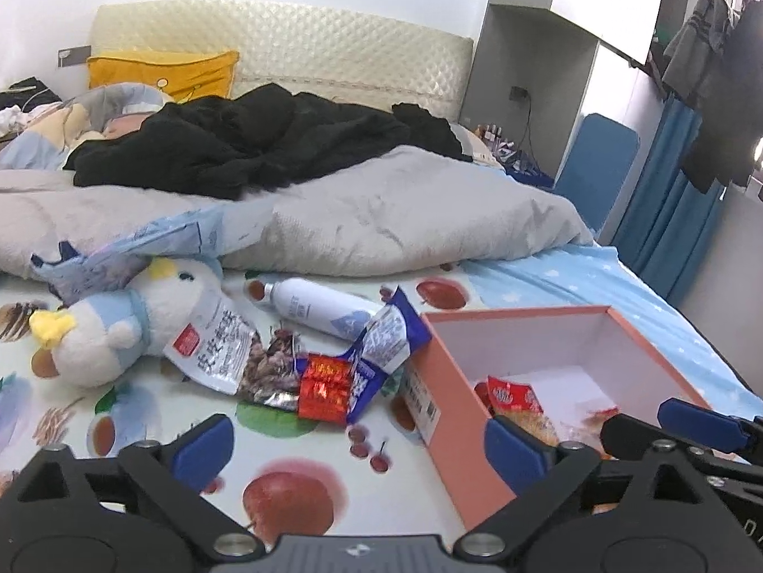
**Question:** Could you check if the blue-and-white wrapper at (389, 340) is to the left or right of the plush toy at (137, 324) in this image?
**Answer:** Right

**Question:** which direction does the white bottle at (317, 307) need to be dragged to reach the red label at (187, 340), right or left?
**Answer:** Left

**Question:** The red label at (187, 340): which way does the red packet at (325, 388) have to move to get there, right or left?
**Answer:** Left

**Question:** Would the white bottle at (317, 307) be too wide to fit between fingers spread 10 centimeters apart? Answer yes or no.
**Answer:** No

